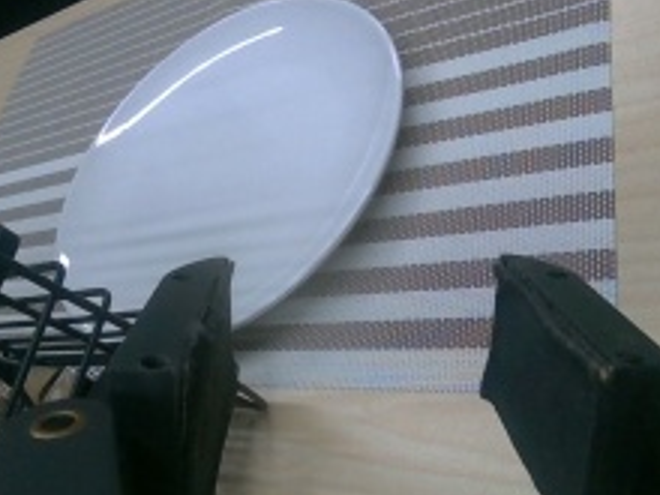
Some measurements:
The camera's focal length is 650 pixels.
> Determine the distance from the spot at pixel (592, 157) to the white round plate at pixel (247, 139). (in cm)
16.5 cm
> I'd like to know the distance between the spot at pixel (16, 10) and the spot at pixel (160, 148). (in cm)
121.7 cm
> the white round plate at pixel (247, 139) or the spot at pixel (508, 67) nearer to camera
The spot at pixel (508, 67)
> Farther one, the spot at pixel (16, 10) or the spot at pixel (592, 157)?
The spot at pixel (16, 10)
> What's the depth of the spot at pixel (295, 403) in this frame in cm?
24.3 cm
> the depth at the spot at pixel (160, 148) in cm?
35.9 cm
